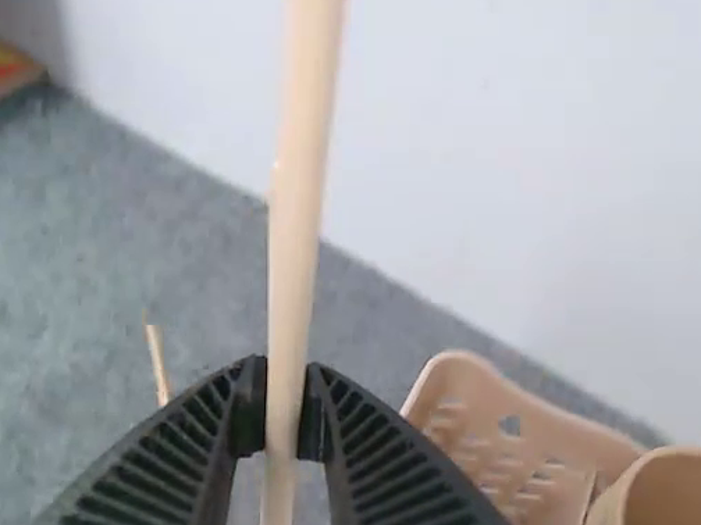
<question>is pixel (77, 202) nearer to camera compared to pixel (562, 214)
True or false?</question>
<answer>False.</answer>
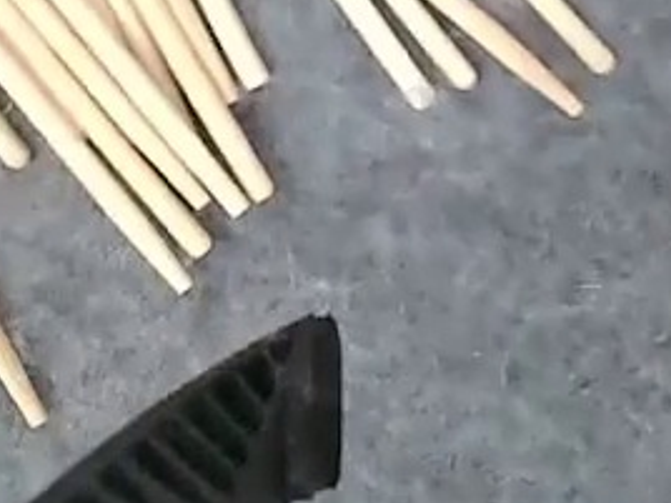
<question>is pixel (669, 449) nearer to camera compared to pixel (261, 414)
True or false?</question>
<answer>False.</answer>
